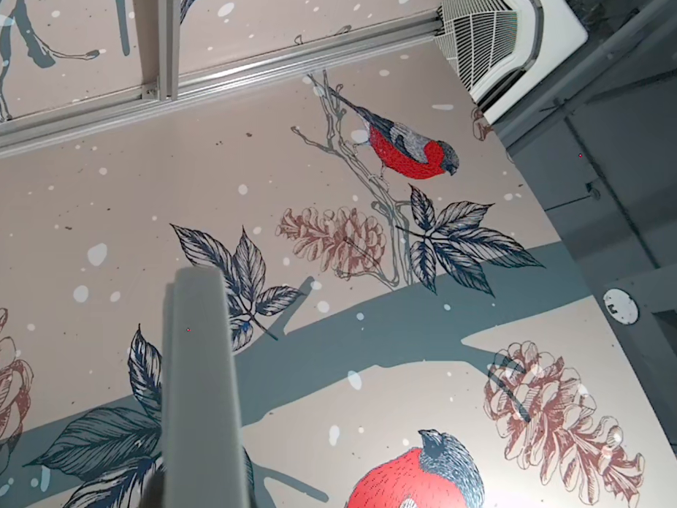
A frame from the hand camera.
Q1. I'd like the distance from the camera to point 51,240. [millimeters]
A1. around 672 mm

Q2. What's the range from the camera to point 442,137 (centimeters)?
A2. around 91.8 cm

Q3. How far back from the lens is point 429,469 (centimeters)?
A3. around 75.5 cm

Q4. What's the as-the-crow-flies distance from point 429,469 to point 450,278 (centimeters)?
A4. around 25.8 cm

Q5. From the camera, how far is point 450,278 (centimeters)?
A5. around 84.0 cm

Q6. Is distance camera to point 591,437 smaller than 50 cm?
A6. nope

